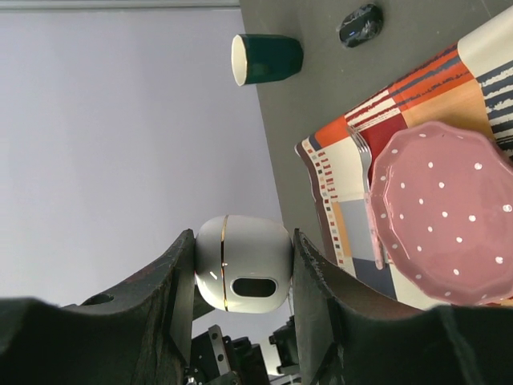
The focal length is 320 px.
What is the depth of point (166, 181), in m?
0.77
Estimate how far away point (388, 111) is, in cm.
38.2
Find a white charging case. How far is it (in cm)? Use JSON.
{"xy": [243, 264], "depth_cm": 13.7}
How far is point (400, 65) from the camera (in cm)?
36.3
